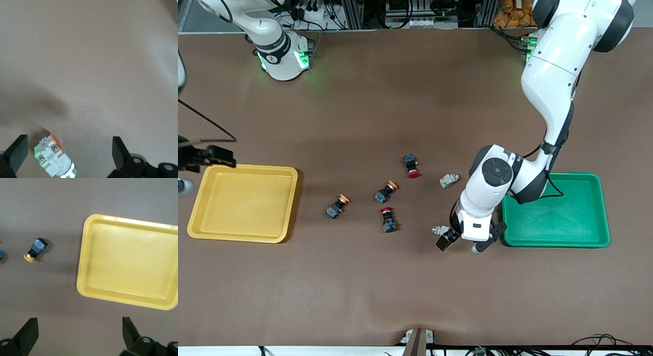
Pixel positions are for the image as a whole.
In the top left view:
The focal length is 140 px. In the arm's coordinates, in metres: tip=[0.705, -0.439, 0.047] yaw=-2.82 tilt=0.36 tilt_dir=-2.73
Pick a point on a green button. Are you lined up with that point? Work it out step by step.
Green button: pixel (53, 160)
Where the gripper would land: (61, 132)
Offset right in the picture ≈ -0.019 m
Offset up in the picture ≈ -0.018 m
Picture right, in the arm's axes = (cos(yaw), sin(yaw)) = (cos(-2.82), sin(-2.82)) = (-0.949, -0.316)
Picture up, in the arm's axes = (-sin(yaw), cos(yaw)) = (0.316, -0.949)
Move = offset right × picture right + offset up × picture up = -0.019 × (-0.949, -0.316) + (-0.018) × (0.316, -0.949) = (0.012, 0.023) m
Target = tip + move = (0.705, -0.439) + (0.012, 0.023) = (0.717, -0.416) m
Distance to move = √(0.012² + 0.023²) = 0.026 m
Lined up (within 0.02 m)? 0.026 ≥ 0.02, so no
